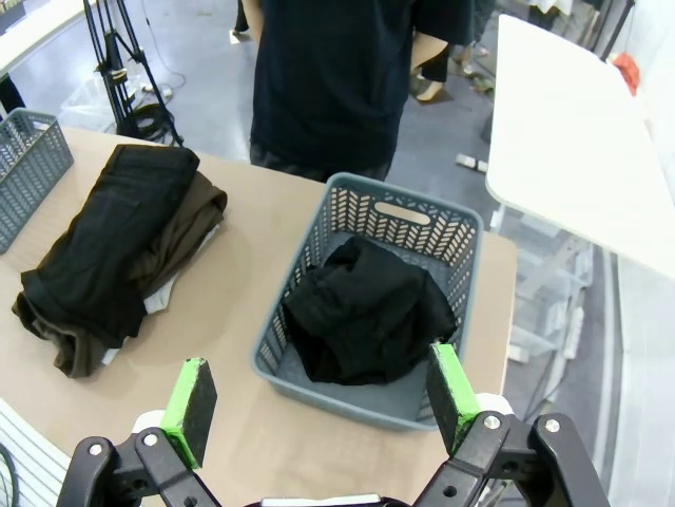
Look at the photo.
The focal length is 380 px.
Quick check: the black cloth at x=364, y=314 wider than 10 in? no
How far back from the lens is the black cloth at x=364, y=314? 17 in
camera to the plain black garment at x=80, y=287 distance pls 18 in
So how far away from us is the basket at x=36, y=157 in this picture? 23 in
